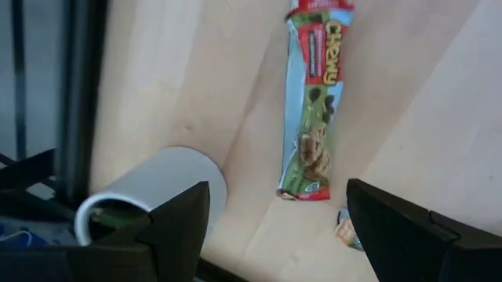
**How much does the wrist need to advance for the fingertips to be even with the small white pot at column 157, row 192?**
3.0 centimetres along the approach axis.

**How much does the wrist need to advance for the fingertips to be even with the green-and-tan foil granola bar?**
4.4 centimetres along the approach axis.

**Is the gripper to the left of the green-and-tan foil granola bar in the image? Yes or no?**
Yes

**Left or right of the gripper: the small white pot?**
Pretty sure it's left.

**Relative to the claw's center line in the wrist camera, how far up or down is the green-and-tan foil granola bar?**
About 2.9 centimetres up.

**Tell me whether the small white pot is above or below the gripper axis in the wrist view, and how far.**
The small white pot is 2.0 centimetres down.

